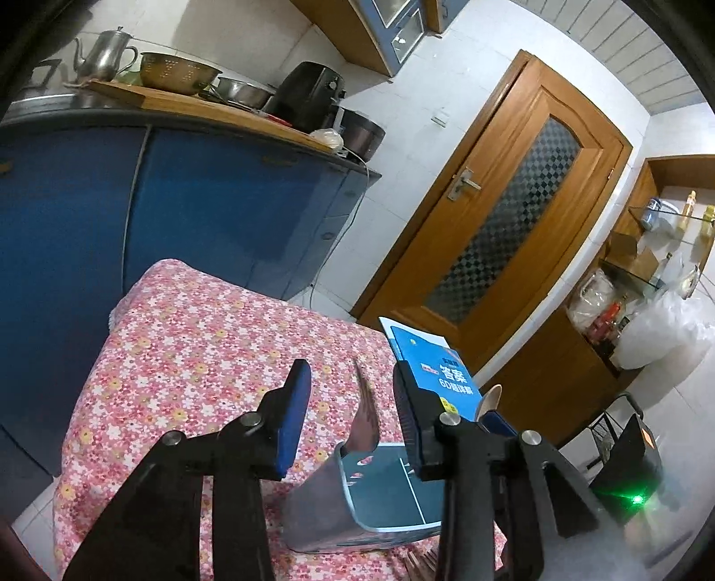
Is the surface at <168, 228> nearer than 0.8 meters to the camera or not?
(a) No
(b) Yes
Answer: (b)
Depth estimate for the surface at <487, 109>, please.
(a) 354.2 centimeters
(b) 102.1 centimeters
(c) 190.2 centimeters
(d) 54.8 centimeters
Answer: (b)
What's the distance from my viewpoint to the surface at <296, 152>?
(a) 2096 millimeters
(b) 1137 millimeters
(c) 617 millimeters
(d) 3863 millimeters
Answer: (c)
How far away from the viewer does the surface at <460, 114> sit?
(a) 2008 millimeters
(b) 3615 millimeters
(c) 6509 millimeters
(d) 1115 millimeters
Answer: (d)
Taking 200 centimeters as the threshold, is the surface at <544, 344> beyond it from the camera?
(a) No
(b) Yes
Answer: (a)
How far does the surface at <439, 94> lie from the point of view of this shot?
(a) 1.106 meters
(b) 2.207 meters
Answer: (a)
